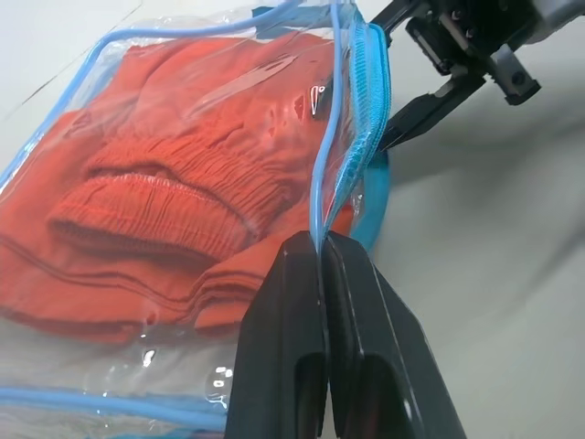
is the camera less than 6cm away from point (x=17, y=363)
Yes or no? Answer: No.
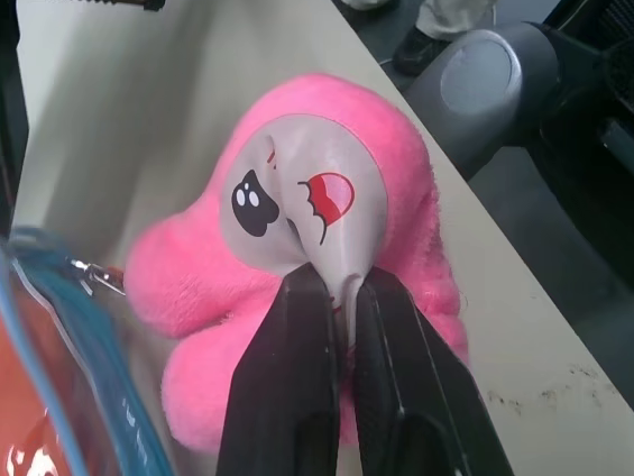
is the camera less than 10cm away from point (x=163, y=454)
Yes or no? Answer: No.
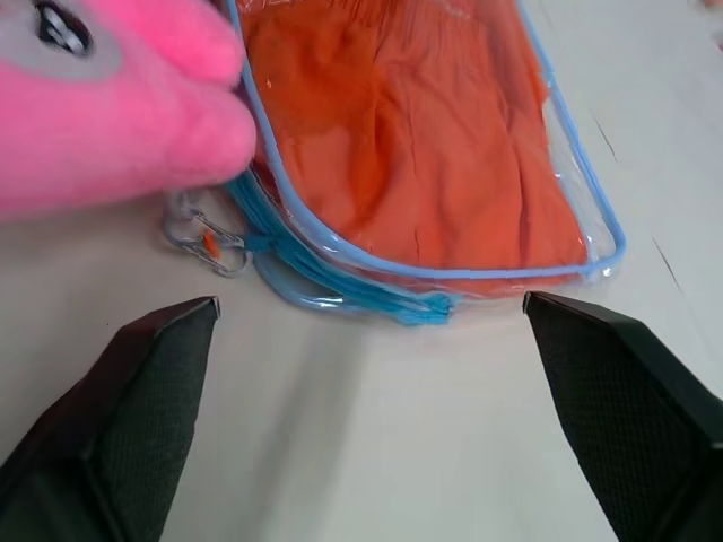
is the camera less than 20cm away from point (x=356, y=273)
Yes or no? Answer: Yes.
